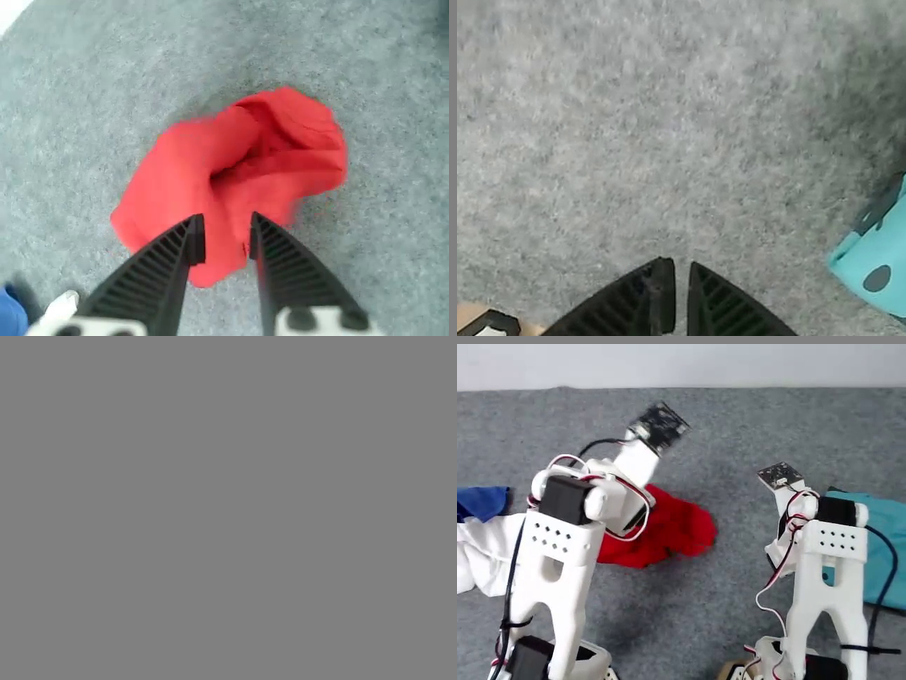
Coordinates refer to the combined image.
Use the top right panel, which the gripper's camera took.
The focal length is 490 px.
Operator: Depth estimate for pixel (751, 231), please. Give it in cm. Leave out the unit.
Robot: 21.1
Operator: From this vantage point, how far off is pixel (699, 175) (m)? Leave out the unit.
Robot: 0.203
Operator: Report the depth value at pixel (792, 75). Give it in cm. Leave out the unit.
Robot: 18.6
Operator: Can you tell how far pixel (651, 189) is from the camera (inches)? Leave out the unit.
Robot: 8.1
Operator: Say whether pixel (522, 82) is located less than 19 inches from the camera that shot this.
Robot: Yes.
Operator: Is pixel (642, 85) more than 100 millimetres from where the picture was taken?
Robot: Yes.
